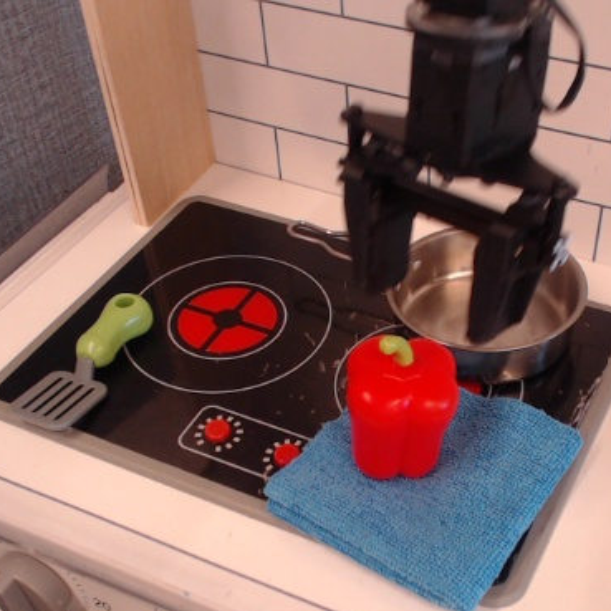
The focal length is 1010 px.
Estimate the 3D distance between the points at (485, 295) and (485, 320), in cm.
1.0
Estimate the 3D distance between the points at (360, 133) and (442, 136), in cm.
4.9
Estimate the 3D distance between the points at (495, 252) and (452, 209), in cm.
2.9
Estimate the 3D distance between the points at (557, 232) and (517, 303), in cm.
4.3
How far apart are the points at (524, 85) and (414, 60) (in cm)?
4.1
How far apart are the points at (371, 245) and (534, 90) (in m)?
0.09
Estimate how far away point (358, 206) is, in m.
0.39
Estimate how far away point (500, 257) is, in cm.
35.1
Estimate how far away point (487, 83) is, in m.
0.34
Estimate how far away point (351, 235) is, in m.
0.39
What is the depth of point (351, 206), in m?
0.39
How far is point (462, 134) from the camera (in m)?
0.34
